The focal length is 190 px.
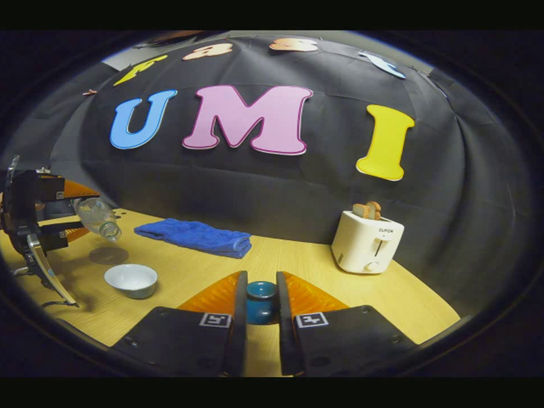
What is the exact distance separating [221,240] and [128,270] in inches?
11.11

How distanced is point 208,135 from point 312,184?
0.378 meters

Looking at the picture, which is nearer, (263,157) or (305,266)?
(305,266)

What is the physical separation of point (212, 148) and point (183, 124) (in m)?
0.168

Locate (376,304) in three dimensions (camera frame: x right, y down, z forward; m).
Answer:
(0.196, 0.204, 0.240)

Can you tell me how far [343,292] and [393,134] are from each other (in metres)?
0.561

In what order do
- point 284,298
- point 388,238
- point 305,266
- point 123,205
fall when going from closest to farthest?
1. point 284,298
2. point 388,238
3. point 305,266
4. point 123,205

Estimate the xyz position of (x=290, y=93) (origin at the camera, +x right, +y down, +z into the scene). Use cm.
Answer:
(6.7, -41.5, 49.2)

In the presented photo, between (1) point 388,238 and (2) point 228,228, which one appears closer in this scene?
(1) point 388,238

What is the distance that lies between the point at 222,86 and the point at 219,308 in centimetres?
71.0

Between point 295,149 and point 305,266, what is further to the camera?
point 295,149

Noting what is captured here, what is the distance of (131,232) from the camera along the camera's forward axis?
0.445 metres

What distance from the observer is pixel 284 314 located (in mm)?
78

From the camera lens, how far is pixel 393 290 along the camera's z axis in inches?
11.08

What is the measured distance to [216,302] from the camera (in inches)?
3.39

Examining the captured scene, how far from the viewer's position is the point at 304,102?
491mm

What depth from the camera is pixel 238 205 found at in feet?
1.862

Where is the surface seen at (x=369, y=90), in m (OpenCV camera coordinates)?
(0.366, -0.476, 0.464)

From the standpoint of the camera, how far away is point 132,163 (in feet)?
1.830

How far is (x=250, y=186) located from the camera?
55.1cm

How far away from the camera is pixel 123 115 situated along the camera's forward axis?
1.651ft

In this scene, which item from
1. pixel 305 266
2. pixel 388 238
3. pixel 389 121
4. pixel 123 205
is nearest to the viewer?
pixel 388 238

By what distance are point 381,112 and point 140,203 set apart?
3.266 ft
